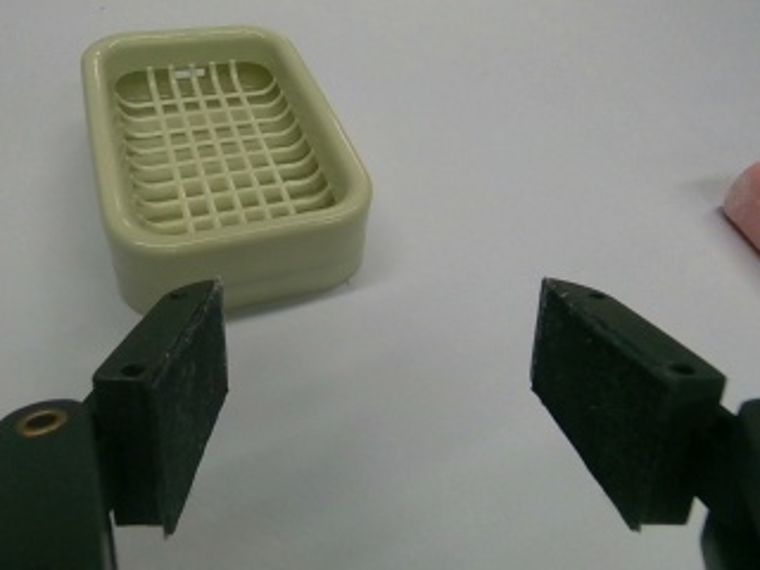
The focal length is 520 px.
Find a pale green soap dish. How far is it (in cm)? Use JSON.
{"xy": [233, 181], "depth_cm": 18.9}
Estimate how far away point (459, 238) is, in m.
0.203
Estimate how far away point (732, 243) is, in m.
0.219
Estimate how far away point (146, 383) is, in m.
0.067
